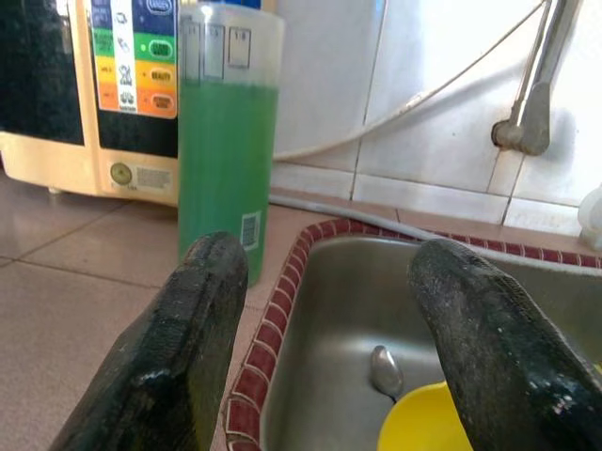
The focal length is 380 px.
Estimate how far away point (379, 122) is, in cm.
43.3
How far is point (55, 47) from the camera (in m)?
0.29
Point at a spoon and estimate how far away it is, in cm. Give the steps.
Position in the image: (386, 369)
Endpoints: (387, 349), (387, 396)
Apparent size = 396 − 349 = 47 px
Actual size ≈ 4.8 cm
Distance from the camera = focal length × actual size ÷ apparent size = 380 × 4.8 ÷ 47 = 38.8 cm
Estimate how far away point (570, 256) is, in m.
0.40
